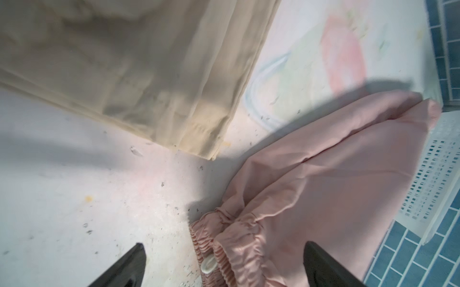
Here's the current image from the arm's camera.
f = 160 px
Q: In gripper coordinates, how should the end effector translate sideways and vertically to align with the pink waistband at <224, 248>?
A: Right 0.001 m, down 0.033 m.
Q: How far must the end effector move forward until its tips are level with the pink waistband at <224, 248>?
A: 0.023 m.
